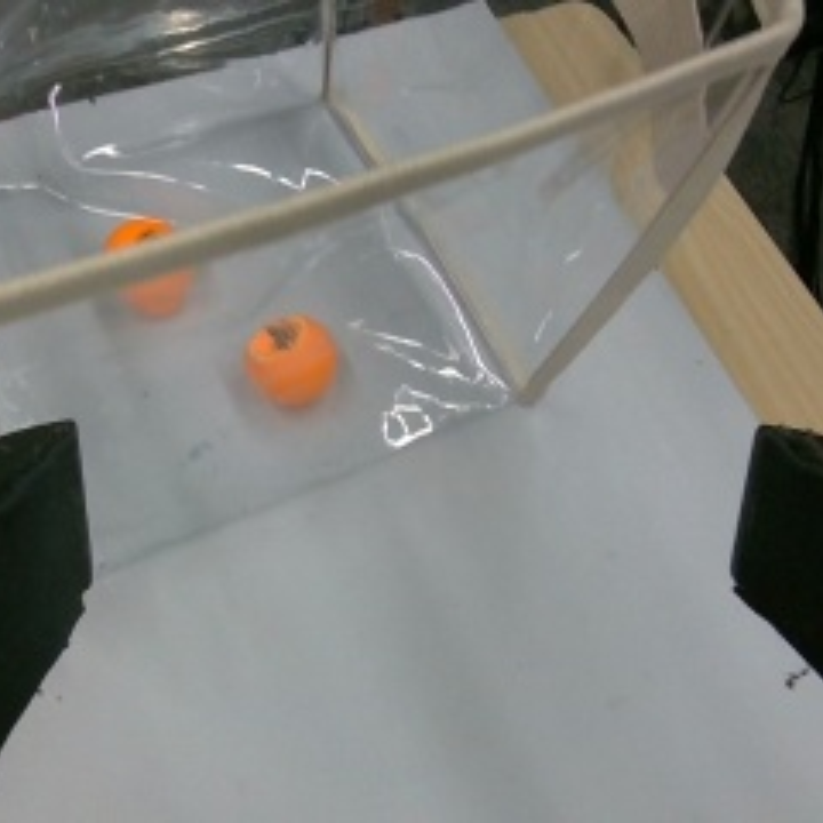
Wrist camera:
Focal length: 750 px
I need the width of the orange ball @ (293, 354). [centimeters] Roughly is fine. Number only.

4

